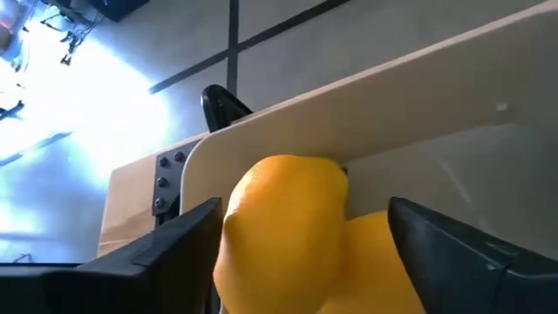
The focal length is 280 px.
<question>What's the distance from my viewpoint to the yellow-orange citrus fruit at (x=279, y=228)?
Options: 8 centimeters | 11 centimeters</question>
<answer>11 centimeters</answer>
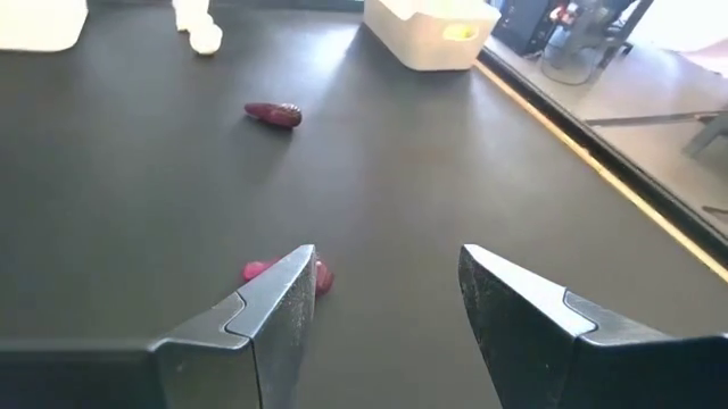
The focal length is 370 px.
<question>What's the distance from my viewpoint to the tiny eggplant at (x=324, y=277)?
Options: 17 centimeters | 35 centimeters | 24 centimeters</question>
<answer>24 centimeters</answer>
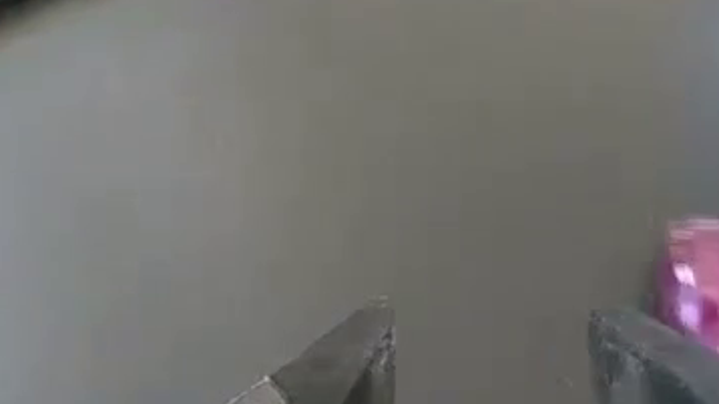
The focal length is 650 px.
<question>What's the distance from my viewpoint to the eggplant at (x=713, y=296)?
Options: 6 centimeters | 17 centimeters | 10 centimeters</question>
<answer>17 centimeters</answer>
